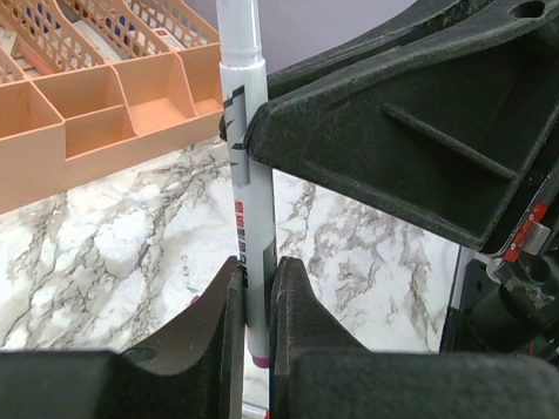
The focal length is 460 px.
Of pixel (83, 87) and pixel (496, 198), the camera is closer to pixel (496, 198).
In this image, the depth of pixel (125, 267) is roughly 42.4 cm.
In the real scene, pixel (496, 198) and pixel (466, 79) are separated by 3.5 cm, point to point.
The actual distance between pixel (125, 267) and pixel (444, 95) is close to 36.5 cm.
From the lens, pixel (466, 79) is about 12.3 cm away.
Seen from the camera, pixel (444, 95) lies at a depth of 12.1 cm.
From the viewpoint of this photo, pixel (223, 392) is 8.8 cm away.
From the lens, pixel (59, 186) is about 44.6 cm away.
